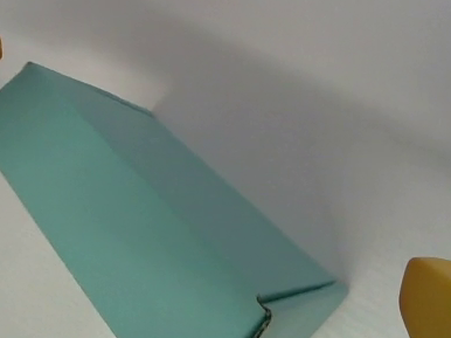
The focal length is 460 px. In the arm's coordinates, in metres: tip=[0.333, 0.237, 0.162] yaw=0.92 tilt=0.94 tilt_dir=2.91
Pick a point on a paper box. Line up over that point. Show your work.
Paper box: at (195, 281)
Spot straight below the gripper: (238, 284)
Error right in the image ≈ -0.012 m
Error up in the image ≈ 0.001 m
Image right, in the arm's axes = (cos(yaw), sin(yaw)) = (cos(0.92), sin(0.92)) = (0.606, 0.796)
Image up, in the arm's axes = (-sin(yaw), cos(yaw)) = (-0.796, 0.606)
Move = error right × image right + error up × image up = -0.012 × (0.606, 0.796) + 0.001 × (-0.796, 0.606) = (-0.008, -0.009) m
Goal = tip + move = (0.333, 0.237) + (-0.008, -0.009) = (0.325, 0.228) m
Distance to move = √((-0.008)² + (-0.009)²) = 0.012 m
Lined up to begin with (within 0.02 m)? 0.012 < 0.02, so yes
